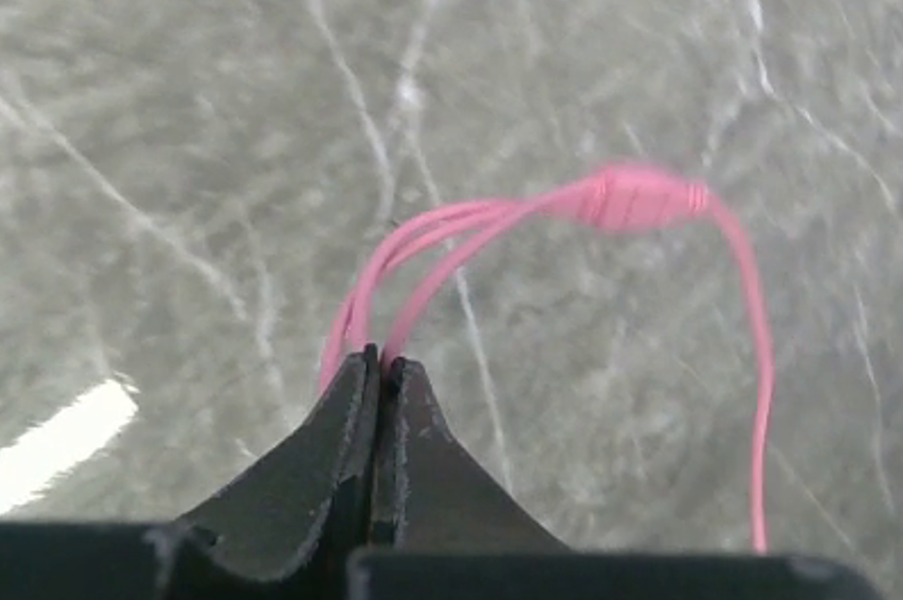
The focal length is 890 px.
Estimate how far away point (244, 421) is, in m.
0.441
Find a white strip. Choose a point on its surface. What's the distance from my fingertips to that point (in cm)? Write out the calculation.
Where the fingertips would meet: pixel (391, 377), depth: about 14.9 cm
White strip: pixel (73, 435), depth: about 42.3 cm
Ahead = object depth - fingertip depth = 42.3 - 14.9 = 27.4 cm
Right of the fingertips: about -16.2 cm
Down from the fingertips: about 6.0 cm
Total distance = sqrt(ahead^2 + right^2 + down^2) = sqrt(27.4^2 + (-16.2)^2 + 6.0^2) = 32.4 cm
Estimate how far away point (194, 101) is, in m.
0.454
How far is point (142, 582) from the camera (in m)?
0.035
